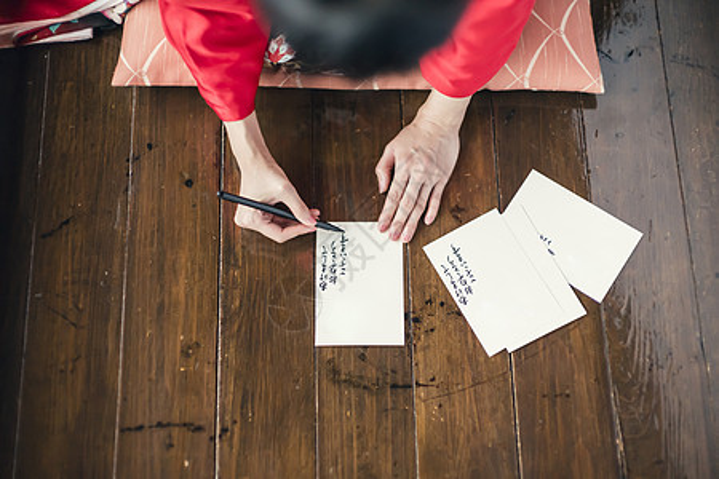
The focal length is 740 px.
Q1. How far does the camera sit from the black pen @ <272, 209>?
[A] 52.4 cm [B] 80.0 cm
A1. [B] 80.0 cm

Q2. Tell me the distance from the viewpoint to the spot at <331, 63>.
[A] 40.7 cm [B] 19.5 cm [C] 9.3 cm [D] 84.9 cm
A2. [D] 84.9 cm

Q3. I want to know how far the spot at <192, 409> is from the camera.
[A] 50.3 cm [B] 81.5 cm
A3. [B] 81.5 cm

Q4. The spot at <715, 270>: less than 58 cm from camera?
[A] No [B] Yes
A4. [A] No

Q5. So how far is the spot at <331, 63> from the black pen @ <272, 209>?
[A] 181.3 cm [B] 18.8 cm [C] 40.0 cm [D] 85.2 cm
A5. [B] 18.8 cm

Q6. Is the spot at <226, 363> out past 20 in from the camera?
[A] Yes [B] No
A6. [A] Yes

